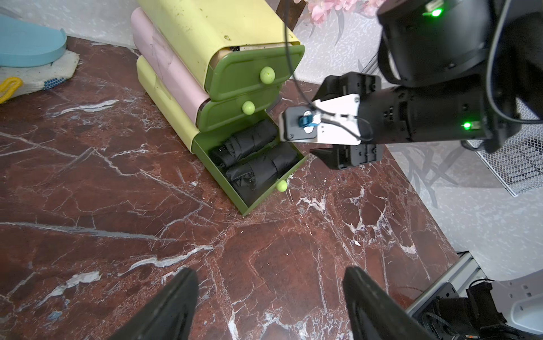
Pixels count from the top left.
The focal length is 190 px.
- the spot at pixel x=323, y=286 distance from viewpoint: 14.5 inches
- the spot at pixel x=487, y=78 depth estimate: 5.0 inches
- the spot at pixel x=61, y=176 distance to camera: 11.1 inches
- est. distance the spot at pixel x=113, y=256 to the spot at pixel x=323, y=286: 13.8 inches
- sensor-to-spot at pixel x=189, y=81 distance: 11.0 inches
